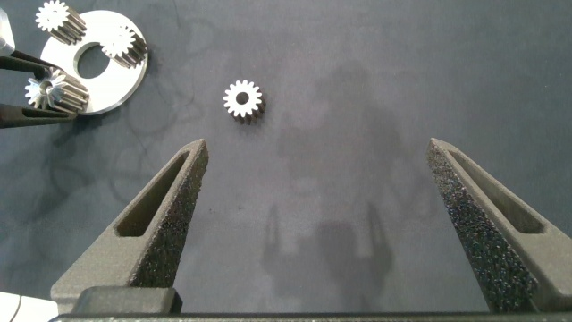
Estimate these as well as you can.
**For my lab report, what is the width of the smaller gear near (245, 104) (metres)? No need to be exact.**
0.04 metres

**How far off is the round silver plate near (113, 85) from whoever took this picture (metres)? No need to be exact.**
0.34 metres

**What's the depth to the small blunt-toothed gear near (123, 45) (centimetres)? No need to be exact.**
32 centimetres

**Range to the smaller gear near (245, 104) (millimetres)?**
309 millimetres

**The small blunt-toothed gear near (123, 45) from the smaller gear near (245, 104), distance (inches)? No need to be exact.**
6 inches

